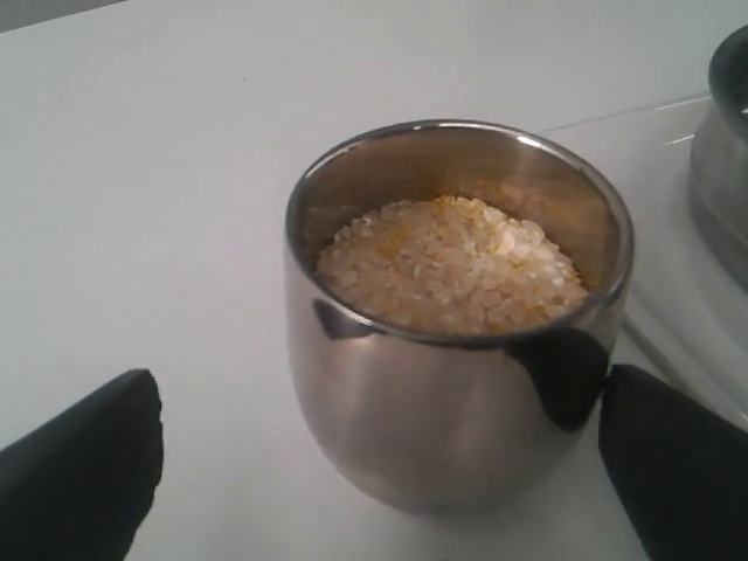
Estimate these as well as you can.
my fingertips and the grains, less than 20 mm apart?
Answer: No
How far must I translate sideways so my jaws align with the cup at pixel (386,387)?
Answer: Right 1 mm
